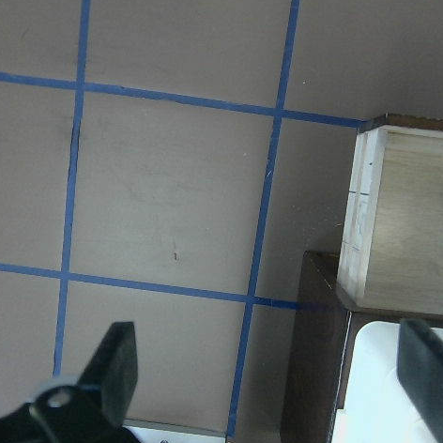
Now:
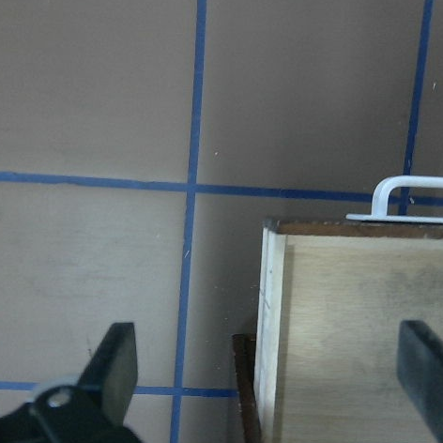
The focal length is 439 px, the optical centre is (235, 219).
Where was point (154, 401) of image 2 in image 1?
[228, 306]
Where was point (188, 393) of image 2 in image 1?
[259, 302]
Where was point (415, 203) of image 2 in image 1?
out of view
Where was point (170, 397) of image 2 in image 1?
[243, 304]
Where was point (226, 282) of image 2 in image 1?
[302, 203]
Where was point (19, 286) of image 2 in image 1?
[117, 191]
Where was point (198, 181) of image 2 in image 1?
[285, 107]
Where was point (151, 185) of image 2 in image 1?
[243, 107]
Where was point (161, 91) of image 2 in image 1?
[261, 21]
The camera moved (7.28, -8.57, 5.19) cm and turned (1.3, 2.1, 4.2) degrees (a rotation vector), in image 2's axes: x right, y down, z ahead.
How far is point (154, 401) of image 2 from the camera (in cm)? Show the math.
Match in image 1: (228, 306)
Lens distortion: small
Without the rotation = (228, 306) rotated by (-1.3, -2.1, -4.2) degrees = (219, 317)
Parallax in y = 317 - 401 = -84 px
Pixels from centre = 317 - 219 = 98 px
Depth = (focal length * move down - pixels from centre * move ahead) / parallax = (439 * (-8.57) - 98 * 5.19) / (-84) = (-3762.23 - 508.62) / (-84) = -4270.85 / (-84) = 50.8 cm
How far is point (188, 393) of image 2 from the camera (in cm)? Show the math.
Match in image 1: (259, 302)
Lens distortion: small
Without the rotation = (259, 302) rotated by (-1.3, -2.1, -4.2) degrees = (249, 311)
Parallax in y = 311 - 393 = -82 px
Pixels from centre = 311 - 219 = 92 px
Depth = (focal length * move down - pixels from centre * move ahead) / parallax = (439 * (-8.57) - 92 * 5.19) / (-82) = (-3762.23 - 477.48) / (-82) = -4239.71 / (-82) = 51.7 cm
